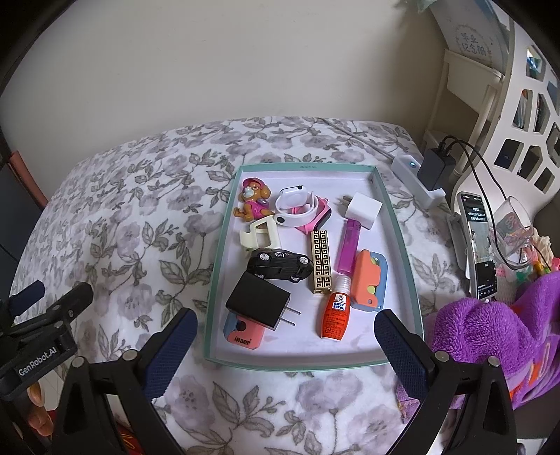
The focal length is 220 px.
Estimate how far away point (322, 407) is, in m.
0.177
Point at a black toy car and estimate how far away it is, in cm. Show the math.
Location: (271, 264)
Edge pixels: (278, 279), (282, 249)
Size in pixels = √((282 − 278)² + (279 − 249)²) = 30 px
Real size ≈ 3.3 cm
Depth = focal length × real size / size in pixels = 220 × 3.3 / 30 = 24.2 cm
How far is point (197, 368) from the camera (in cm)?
20.4
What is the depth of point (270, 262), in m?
0.221
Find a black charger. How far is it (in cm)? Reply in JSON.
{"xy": [438, 165], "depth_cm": 25.0}
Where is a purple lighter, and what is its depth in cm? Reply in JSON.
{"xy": [347, 253], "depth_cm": 26.1}
